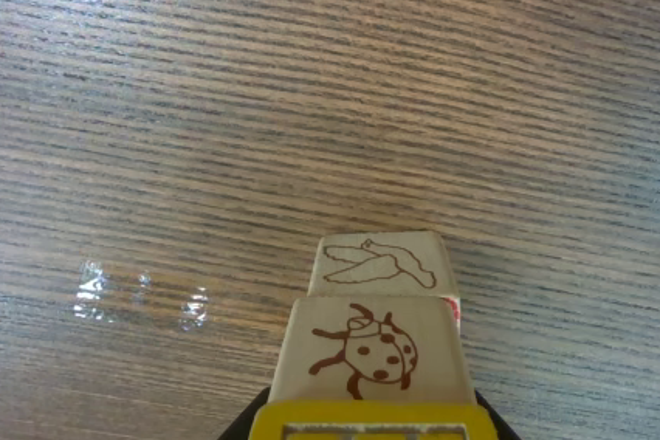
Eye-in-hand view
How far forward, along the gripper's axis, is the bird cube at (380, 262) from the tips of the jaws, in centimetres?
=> 2.2cm forward.
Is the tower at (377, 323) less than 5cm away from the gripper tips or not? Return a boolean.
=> True
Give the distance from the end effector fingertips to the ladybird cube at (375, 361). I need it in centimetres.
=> It's 2.5cm.
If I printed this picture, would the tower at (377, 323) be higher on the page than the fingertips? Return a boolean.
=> True.
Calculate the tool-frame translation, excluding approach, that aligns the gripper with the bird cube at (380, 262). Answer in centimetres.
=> You'd move 0.2cm right and 2.0cm up.
